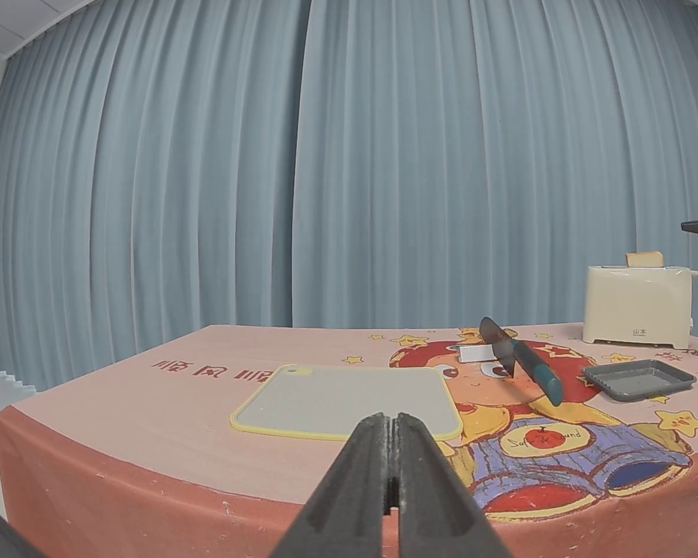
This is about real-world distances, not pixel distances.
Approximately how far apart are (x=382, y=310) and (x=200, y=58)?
156.1 cm

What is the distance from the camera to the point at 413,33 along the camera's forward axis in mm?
1150

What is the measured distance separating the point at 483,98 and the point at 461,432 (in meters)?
1.356

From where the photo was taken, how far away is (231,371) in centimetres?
47.0

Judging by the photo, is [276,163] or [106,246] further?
[106,246]

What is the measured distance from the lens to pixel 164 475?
0.703ft

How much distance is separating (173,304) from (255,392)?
1207mm

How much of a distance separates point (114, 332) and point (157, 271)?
46.8cm

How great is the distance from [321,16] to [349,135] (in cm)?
68.1

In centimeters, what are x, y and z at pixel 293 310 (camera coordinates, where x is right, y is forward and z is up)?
(-23.0, 124.8, -12.8)

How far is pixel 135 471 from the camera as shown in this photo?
0.211 meters

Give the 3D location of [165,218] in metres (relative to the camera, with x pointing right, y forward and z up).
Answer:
(-0.876, 1.330, 0.278)

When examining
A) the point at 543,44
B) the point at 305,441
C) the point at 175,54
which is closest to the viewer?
the point at 305,441

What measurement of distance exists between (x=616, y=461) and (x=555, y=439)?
2.55 inches

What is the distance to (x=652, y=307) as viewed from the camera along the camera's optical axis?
16.28 inches

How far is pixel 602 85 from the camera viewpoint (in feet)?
3.425

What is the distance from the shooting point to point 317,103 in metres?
1.205

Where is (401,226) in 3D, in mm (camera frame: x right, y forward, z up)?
(209, 1211, 210)

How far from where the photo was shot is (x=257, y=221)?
4.162ft

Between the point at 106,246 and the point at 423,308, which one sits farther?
the point at 106,246

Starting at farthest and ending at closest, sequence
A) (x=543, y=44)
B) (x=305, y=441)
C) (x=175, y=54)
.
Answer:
1. (x=175, y=54)
2. (x=543, y=44)
3. (x=305, y=441)

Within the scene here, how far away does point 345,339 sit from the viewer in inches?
26.52

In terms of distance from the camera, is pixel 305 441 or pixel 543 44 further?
pixel 543 44
